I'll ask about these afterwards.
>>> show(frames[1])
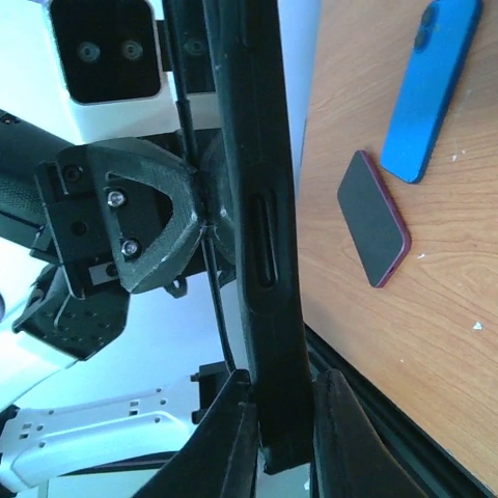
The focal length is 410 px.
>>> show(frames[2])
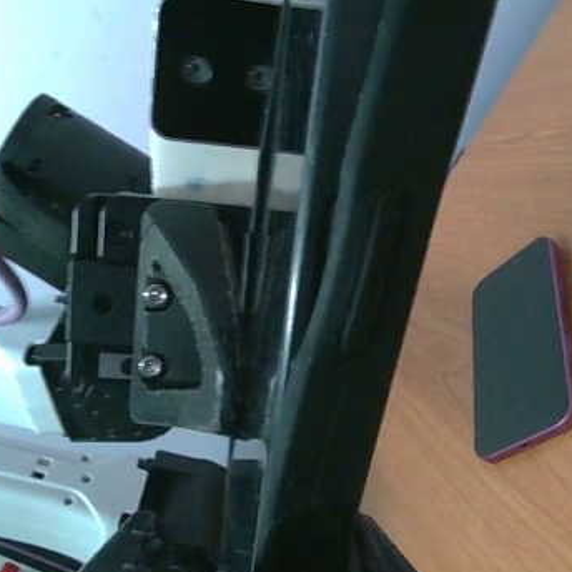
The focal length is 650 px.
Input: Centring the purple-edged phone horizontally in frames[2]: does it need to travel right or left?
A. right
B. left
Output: B
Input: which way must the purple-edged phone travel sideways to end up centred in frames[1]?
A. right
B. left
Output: B
